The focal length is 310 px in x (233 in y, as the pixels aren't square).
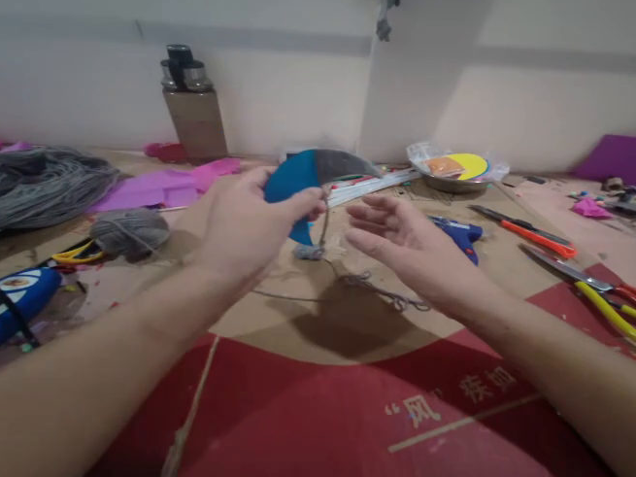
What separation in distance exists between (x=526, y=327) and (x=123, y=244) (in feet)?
1.215

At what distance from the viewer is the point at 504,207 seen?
0.496m

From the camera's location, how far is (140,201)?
0.462 metres

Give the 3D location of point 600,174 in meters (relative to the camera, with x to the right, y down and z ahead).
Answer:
(0.605, -0.182, 0.611)

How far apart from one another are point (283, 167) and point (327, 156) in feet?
0.122

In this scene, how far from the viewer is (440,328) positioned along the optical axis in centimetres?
28.7

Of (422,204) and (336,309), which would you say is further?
(422,204)

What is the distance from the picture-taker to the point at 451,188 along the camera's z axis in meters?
0.526

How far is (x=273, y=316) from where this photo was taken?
295 mm

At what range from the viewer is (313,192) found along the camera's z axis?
248mm

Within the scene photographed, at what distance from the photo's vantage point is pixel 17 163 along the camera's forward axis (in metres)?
0.501

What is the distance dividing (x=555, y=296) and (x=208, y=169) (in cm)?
56.2

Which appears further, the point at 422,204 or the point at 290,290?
the point at 422,204

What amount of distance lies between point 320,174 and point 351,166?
2.7cm

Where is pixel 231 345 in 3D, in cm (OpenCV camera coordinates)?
(-7.0, 11.6, 27.0)

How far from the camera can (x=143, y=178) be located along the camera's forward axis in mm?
503

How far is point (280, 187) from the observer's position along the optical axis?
25.1 centimetres

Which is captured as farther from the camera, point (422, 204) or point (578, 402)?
point (422, 204)

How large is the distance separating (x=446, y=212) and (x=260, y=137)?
17.08 inches

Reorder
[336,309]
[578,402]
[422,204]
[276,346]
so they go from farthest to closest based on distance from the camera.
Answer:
[422,204], [336,309], [276,346], [578,402]

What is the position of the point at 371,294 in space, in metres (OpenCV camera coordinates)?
(0.054, 0.075, 0.318)

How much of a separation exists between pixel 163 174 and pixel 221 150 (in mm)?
152

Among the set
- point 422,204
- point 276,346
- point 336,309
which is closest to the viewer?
point 276,346
